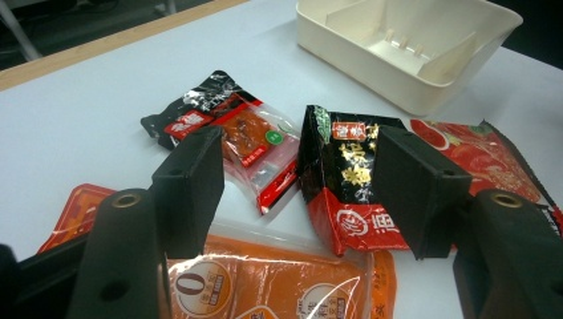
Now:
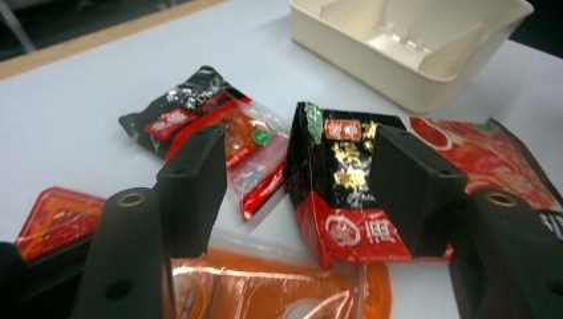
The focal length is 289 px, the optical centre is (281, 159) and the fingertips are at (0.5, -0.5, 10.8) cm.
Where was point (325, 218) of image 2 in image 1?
[336, 212]
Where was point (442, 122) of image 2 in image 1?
[440, 125]
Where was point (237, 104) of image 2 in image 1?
[249, 106]
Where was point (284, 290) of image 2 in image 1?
[302, 275]
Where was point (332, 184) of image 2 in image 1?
[341, 181]
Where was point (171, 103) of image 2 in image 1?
[188, 105]
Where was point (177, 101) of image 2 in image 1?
[193, 104]
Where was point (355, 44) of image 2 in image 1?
[357, 50]
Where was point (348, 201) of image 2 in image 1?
[356, 196]
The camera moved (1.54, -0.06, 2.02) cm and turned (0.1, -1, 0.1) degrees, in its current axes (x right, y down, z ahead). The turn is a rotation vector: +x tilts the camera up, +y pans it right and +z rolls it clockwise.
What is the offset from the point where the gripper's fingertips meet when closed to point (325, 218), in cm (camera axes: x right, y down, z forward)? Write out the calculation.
In image 1: (336, 212)
Lens distortion: small
With the camera's turn undone = (336, 212) rotated by (-0.1, 1, -0.1) degrees = (341, 213)
Shift in x = 341 - 325 = 16 px
Pixels from centre = 341 - 281 = 60 px
Depth = (focal length * move right - pixels from centre * move ahead) / shift = (289 * 1.54 - 60 * 2.02) / 16 = (445.06 - 121.2) / 16 = 323.86 / 16 = 20.2 cm
Right of the camera = (x - centre x) * depth / focal length = (325 - 281) * 20.2 / 289 = 3.1 cm
Down from the camera = (y - centre y) * depth / focal length = (218 - 159) * 20.2 / 289 = 4.1 cm
Offset = (right, down, depth) - fingertips = (3.1, 4.1, 20.2) - (0.5, -0.5, 10.8) = (2.6, 4.6, 9.4) cm
Between the fingers? no
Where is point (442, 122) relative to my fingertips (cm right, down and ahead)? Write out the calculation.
In image 1: (440, 125)
Lens distortion: small
With the camera's turn undone = (440, 125) rotated by (-0.1, 1, -0.1) degrees = (447, 125)
Shift in x = 447 - 442 = 5 px, too small to triangulate
Depth ≈ 26.1 cm
Right of the camera ≈ 14.7 cm
Down from the camera ≈ -3.4 cm
Offset = (right, down, depth) - fingertips = (14.7, -3.4, 26.1) - (0.5, -0.5, 10.8) = (14.2, -2.9, 15.3) cm
Between the fingers? no
